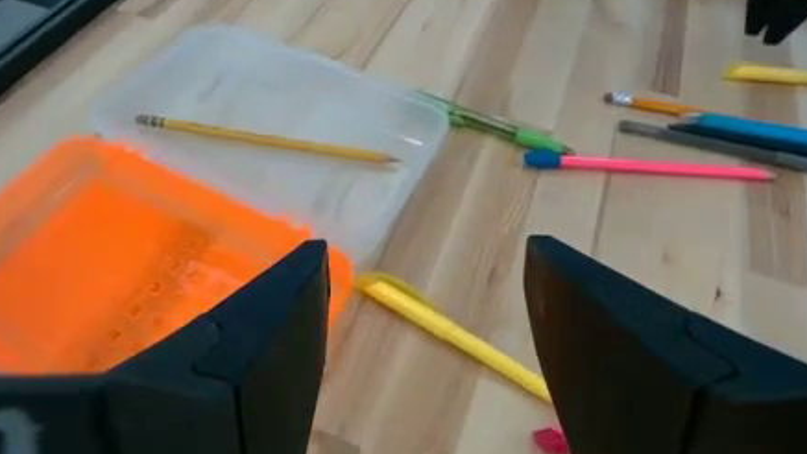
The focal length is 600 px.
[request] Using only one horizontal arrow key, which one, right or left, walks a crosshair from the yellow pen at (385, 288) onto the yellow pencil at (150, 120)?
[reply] Left
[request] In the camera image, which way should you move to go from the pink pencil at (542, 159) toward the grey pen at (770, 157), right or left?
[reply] Right
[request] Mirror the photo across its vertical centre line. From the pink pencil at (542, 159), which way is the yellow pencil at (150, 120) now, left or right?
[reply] Right
